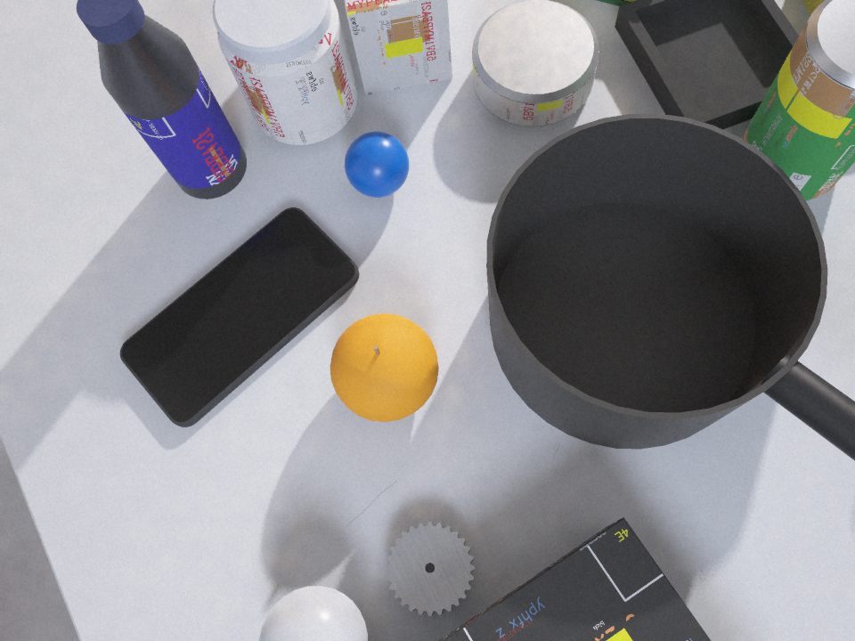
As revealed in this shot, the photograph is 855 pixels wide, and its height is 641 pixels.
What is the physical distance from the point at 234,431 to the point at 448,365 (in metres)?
0.138

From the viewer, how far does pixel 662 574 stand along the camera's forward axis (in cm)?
37.7

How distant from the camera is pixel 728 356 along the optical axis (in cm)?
45.8

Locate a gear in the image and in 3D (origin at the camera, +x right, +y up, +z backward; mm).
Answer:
[416, 573], at (-6, -140, -419)

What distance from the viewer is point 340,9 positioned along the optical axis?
0.573 metres

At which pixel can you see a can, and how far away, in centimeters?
(534,62), 50.3 centimeters

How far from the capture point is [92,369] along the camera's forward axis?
489mm

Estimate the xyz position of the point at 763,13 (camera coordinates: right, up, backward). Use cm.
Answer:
(23.4, 21.3, -52.7)

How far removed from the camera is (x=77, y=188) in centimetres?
53.6

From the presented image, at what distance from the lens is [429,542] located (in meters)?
0.424

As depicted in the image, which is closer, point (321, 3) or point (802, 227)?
point (802, 227)

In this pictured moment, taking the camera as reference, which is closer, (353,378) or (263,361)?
(353,378)

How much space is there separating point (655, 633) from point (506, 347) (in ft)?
0.521

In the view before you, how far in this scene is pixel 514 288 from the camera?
0.483 meters

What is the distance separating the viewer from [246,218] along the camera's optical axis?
0.518 meters

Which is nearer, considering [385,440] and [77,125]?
[385,440]

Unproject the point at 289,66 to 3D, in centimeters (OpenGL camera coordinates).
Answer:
(-8.3, 15.3, -45.6)

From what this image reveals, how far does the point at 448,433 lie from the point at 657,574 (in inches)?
5.63

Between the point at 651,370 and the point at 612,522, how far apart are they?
9.3 cm
